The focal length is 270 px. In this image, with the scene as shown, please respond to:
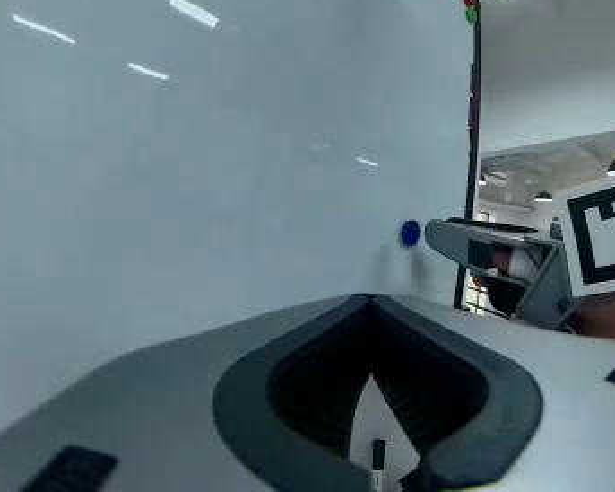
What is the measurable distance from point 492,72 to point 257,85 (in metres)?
3.389

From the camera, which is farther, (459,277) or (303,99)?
(459,277)

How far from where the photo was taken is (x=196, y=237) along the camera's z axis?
191 mm

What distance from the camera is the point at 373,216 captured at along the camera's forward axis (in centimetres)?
26.4

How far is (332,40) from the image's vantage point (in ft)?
0.653

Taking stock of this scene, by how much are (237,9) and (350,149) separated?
15.3 centimetres

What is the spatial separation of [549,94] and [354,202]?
286.7 centimetres

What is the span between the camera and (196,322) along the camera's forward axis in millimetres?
202

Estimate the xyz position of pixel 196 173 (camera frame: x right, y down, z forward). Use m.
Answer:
(-0.077, -0.045, 0.180)

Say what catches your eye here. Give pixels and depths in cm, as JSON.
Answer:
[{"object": "magnet", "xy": [411, 236], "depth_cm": 29.4}]

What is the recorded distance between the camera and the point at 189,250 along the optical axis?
0.190 meters

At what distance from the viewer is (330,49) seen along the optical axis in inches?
7.89

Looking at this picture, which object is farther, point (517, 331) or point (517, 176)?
point (517, 176)

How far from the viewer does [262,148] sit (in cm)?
19.7

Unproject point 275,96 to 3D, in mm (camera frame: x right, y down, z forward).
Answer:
(-30, -113, 191)

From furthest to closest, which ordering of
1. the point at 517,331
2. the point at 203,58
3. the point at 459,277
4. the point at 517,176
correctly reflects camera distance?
the point at 517,176, the point at 459,277, the point at 203,58, the point at 517,331

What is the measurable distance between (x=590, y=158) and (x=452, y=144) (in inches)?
192.32

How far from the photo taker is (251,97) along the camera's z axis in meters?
0.183
